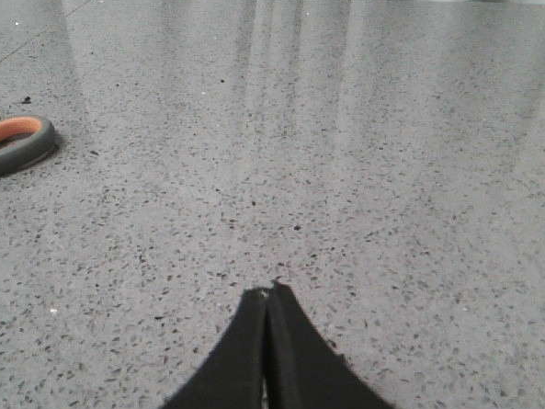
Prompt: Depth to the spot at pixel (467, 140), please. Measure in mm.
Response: 273

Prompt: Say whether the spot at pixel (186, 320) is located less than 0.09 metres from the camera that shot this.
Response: No.

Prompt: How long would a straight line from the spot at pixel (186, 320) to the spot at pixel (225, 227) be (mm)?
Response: 53

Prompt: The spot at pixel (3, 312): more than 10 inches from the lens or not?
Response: No.

